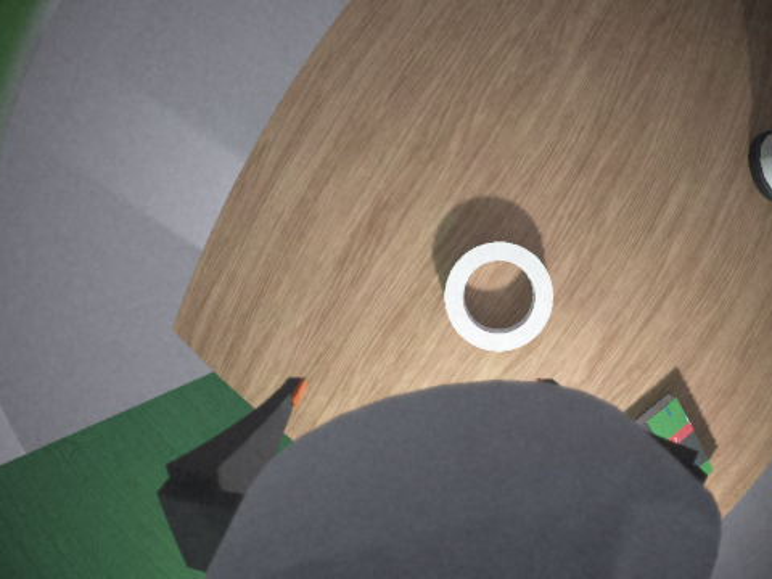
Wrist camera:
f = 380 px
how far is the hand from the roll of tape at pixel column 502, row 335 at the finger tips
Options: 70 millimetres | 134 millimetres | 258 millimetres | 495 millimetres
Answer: 258 millimetres
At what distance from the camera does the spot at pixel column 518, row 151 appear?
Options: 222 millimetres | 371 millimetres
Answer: 371 millimetres
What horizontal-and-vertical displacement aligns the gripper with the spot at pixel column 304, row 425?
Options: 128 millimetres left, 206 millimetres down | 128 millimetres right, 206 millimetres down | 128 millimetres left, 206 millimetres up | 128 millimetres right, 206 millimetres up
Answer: 128 millimetres left, 206 millimetres down
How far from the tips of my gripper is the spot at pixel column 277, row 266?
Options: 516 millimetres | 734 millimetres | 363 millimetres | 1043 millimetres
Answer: 363 millimetres
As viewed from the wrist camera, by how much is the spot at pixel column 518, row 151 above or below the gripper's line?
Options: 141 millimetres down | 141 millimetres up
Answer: 141 millimetres up
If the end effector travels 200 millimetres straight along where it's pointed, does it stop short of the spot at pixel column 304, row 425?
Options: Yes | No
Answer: Yes
